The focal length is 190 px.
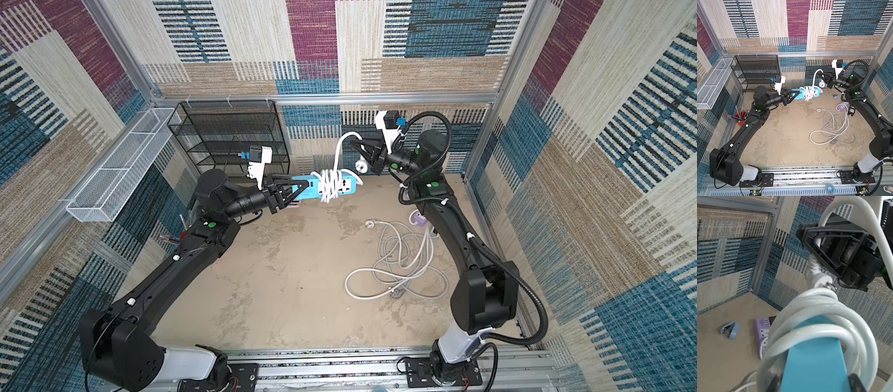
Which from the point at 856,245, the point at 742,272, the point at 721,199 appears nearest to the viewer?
the point at 856,245

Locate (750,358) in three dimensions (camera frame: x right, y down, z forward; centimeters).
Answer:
(-13.0, 17.9, 61.3)

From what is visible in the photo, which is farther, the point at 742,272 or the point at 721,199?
the point at 742,272

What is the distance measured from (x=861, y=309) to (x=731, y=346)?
0.48m

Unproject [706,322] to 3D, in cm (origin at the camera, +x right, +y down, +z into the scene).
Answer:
(-28.4, 8.4, 67.0)

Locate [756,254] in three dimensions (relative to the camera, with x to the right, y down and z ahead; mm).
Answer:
(-163, -165, 836)

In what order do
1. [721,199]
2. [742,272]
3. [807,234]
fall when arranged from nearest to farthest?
[807,234] → [721,199] → [742,272]

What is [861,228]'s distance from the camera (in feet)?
0.72

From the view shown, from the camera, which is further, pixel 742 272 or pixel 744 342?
pixel 742 272

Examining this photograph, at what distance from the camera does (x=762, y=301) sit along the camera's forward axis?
872mm

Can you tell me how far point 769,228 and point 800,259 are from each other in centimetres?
17.9

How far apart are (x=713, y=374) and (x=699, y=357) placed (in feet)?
0.21

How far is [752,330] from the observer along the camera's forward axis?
2.343 feet

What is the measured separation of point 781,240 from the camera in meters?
0.81

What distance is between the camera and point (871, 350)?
12.6cm

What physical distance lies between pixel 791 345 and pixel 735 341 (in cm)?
56.9

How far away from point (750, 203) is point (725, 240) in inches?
5.59

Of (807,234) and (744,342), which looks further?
(744,342)

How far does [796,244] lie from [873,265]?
1.944 ft

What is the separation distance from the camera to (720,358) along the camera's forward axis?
583 millimetres

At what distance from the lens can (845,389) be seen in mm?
87

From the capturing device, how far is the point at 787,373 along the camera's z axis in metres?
0.10

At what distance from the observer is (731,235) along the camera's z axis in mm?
660
